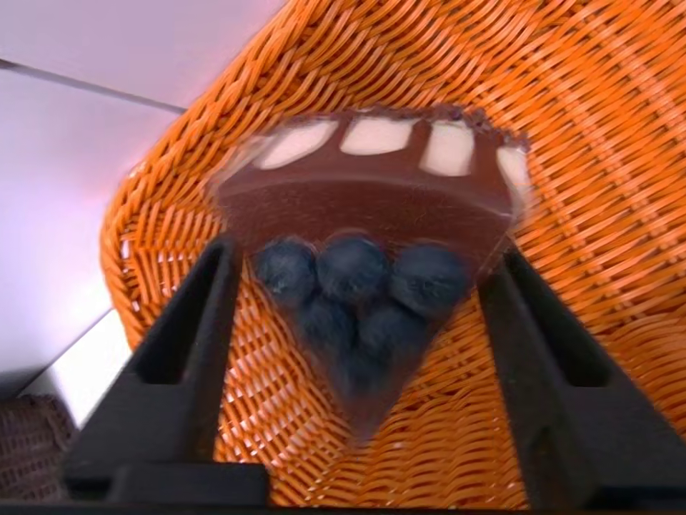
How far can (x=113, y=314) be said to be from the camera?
36.7 centimetres

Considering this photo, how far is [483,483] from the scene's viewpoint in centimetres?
17.2

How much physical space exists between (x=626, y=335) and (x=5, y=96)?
24.0 cm

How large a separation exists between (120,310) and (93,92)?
0.10 metres

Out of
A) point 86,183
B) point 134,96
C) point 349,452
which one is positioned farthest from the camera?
point 349,452

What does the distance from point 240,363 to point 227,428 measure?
1.33 inches

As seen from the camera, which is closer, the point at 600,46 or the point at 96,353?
the point at 600,46

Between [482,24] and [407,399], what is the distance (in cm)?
17.3

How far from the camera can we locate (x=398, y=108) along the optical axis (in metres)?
0.21

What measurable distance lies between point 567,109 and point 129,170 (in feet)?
0.64

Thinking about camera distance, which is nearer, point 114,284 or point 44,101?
point 44,101

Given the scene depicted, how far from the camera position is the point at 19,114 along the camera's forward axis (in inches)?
6.04

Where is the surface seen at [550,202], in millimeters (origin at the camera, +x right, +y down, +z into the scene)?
(87, -23, 200)

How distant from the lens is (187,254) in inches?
9.60

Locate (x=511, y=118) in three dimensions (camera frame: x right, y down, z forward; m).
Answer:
(0.073, -0.060, 0.205)

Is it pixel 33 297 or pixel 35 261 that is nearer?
pixel 35 261

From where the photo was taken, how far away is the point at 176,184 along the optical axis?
0.699ft

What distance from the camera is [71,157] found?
18.7 centimetres

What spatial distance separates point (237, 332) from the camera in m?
0.24

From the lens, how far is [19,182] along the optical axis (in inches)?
7.22

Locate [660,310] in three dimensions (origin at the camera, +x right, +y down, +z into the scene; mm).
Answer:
(122, 21, 186)

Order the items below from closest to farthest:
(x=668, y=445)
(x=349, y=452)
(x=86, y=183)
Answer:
1. (x=668, y=445)
2. (x=86, y=183)
3. (x=349, y=452)

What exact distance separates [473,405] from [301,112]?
14.9 cm
